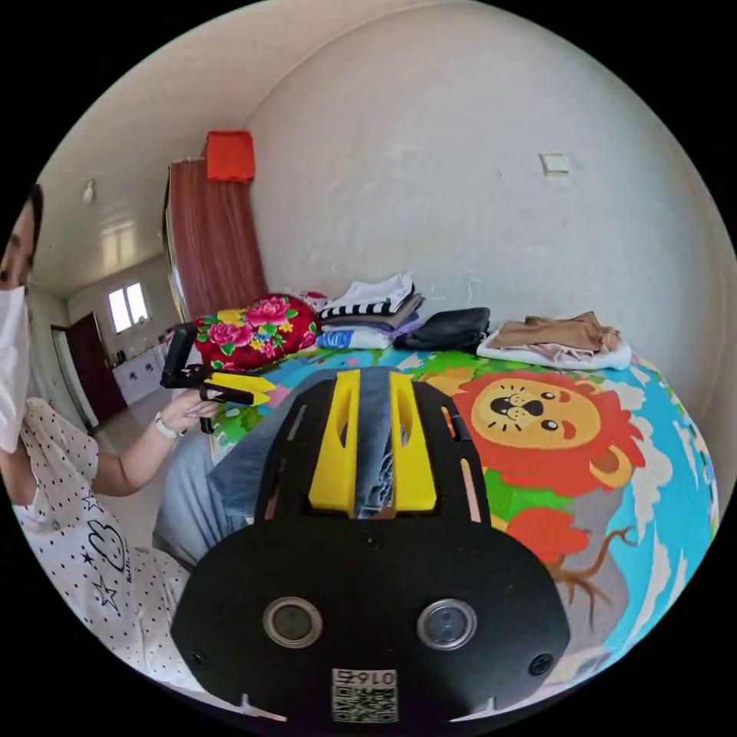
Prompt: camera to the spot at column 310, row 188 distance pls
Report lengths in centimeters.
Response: about 122.4 centimeters

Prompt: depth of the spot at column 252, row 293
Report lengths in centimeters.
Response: about 183.8 centimeters

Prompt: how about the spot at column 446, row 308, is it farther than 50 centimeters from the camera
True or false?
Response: true

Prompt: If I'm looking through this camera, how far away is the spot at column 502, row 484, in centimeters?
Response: about 28.3 centimeters

